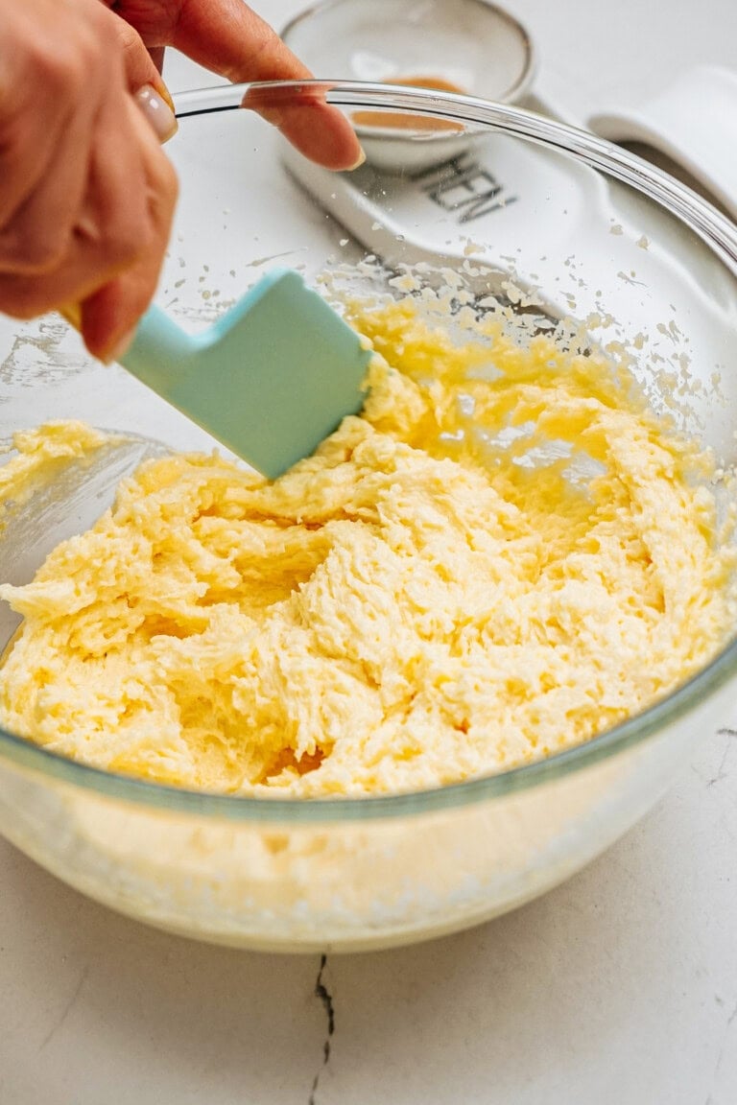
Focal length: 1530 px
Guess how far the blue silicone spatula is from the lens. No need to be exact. The photo places the blue silicone spatula at a depth of 0.53 metres.
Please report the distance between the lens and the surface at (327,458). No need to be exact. The photo places the surface at (327,458) at a depth of 0.56 metres.
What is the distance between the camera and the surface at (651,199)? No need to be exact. From where the picture was taken, the surface at (651,199) is about 0.52 metres away.
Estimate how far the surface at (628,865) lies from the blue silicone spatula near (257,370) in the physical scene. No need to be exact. Going straight from the blue silicone spatula near (257,370) to the surface at (628,865) covers 0.21 metres.
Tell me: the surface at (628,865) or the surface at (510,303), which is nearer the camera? Comparing how far the surface at (628,865) and the surface at (510,303) are from the camera, the nearer is the surface at (628,865).
